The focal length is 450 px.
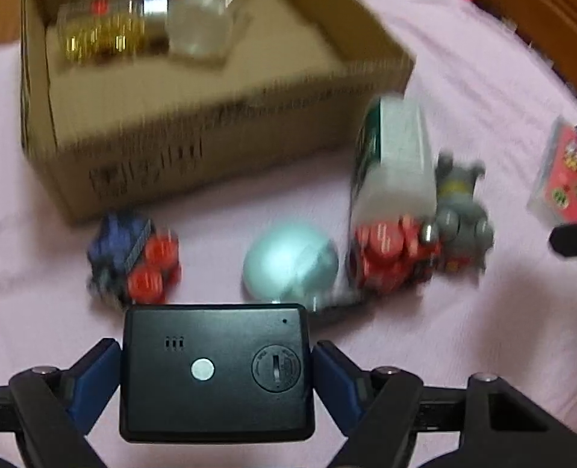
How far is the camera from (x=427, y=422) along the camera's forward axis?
9.7 centimetres

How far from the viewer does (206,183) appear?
0.298m

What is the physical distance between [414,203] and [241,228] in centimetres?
11.0

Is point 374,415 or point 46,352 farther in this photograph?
point 46,352

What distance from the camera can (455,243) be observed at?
27.1 centimetres

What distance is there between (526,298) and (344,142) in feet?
0.577

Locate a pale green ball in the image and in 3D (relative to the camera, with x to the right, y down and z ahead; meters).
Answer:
(291, 265), at (0.002, 0.018, 0.254)

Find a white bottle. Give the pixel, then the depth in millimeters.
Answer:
[392,166], 249 millimeters

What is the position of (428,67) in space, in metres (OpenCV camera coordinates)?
(0.140, -0.160, 0.401)

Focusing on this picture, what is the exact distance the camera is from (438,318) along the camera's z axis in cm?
27.2

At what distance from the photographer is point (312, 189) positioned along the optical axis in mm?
309

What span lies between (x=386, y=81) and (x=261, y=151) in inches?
3.78

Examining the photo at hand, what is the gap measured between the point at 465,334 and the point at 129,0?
0.354 metres

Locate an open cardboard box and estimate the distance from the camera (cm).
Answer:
(223, 139), 26.1 cm

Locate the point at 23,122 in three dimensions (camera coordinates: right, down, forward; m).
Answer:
(-0.145, -0.064, 0.212)

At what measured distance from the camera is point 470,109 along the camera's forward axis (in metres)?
0.379

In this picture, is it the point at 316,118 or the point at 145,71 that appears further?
the point at 145,71

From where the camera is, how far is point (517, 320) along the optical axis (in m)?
0.280

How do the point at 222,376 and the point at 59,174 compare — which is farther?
the point at 59,174

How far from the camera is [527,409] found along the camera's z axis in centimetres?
8.2

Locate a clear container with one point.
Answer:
(205,15)
